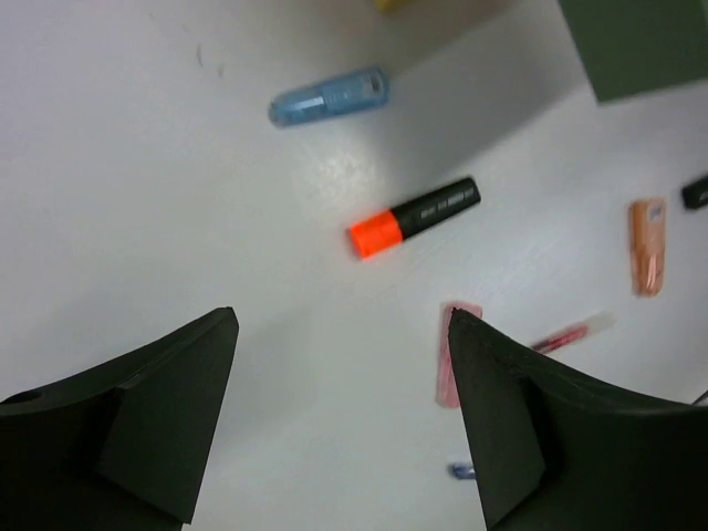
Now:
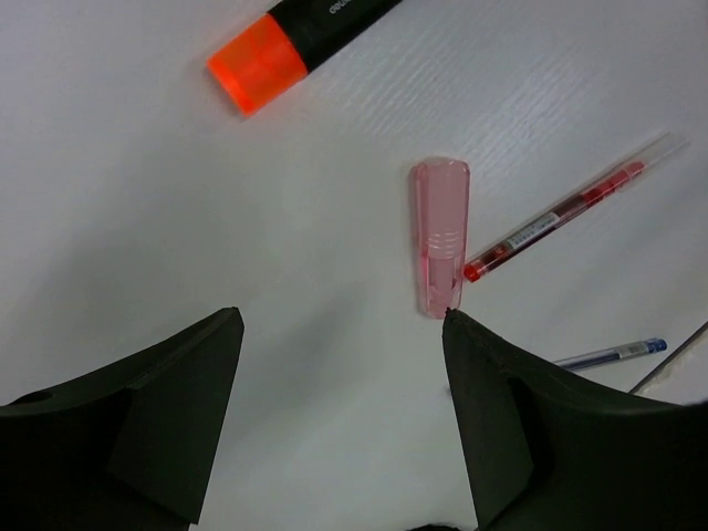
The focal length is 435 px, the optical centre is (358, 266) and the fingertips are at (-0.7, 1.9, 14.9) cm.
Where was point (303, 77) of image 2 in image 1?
[399, 244]
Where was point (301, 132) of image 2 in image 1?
[388, 272]
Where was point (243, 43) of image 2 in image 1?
[373, 221]
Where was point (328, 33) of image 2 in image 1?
[417, 224]
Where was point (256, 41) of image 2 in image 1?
[379, 221]
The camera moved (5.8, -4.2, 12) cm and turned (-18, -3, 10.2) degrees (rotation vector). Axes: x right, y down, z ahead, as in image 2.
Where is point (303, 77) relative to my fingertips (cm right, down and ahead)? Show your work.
Match in image 1: (399, 244)
Lens distortion: small
With the camera's turn undone = (399, 244) rotated by (18, 3, -10.2) degrees = (408, 90)
Disparity in x = 408 − 303 = 105 px
Pixels from centre = 408 − 358 = 50 px
Depth = (focal length × move right − pixels from centre × move ahead) ÷ disparity = (435 × 5.8 − 50 × 12) ÷ 105 = (2523 − 600) ÷ 105 = 1923 ÷ 105 = 18.3 cm
Right of the camera = (x − centre x) × depth ÷ focal length = (303 − 358) × 18.3 ÷ 435 = -2.3 cm
Down from the camera = (y − centre y) × depth ÷ focal length = (77 − 266) × 18.3 ÷ 435 = -8.0 cm
Offset = (right, down, depth) − fingertips = (-2.3, -8.0, 18.3) − (-0.7, 1.9, 14.9) = (-1.6, -9.9, 3.4) cm
Would closing now pinch that exact spot? no
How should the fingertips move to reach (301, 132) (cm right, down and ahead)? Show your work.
Match in image 1: (388, 272)
Lens distortion: small
With the camera's turn undone = (388, 272) rotated by (18, 3, -10.2) degrees = (401, 124)
Disparity in x = 401 − 301 = 100 px
Pixels from centre = 401 − 358 = 43 px
Depth = (focal length × move right − pixels from centre × move ahead) ÷ disparity = (435 × 5.8 − 43 × 12) ÷ 100 = (2523 − 516) ÷ 100 = 2007 ÷ 100 = 20.1 cm
Right of the camera = (x − centre x) × depth ÷ focal length = (301 − 358) × 20.1 ÷ 435 = -2.6 cm
Down from the camera = (y − centre y) × depth ÷ focal length = (132 − 266) × 20.1 ÷ 435 = -6.2 cm
Offset = (right, down, depth) − fingertips = (-2.6, -6.2, 20.1) − (-0.7, 1.9, 14.9) = (-1.9, -8.1, 5.2) cm
Would closing now pinch that exact spot? no
